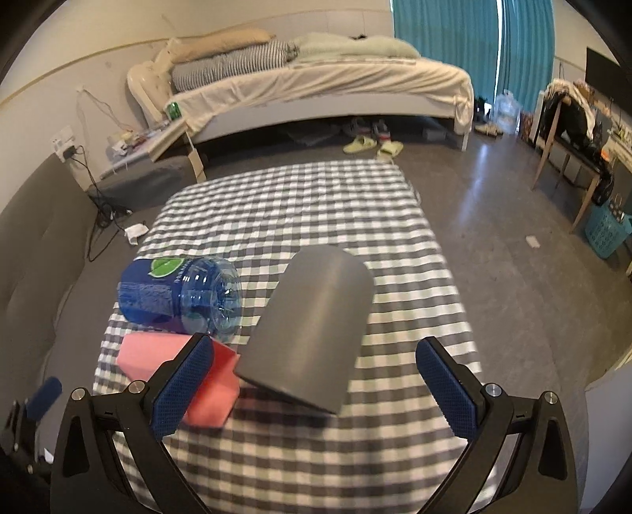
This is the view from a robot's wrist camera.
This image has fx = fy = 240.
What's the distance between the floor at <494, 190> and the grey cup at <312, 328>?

148.9 centimeters

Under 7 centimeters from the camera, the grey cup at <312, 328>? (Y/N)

N

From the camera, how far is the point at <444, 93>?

106.6 centimeters

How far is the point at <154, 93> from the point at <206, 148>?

61.9 centimeters

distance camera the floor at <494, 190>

108.4 centimeters

